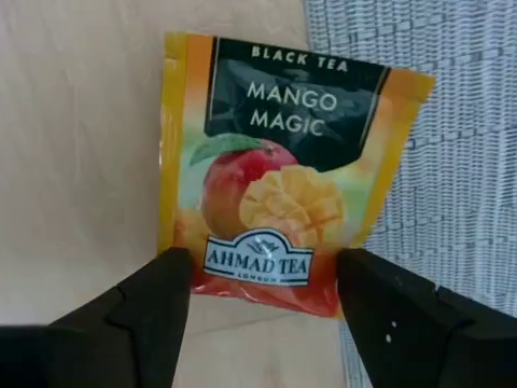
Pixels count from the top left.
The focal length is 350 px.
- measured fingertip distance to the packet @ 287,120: 43 mm
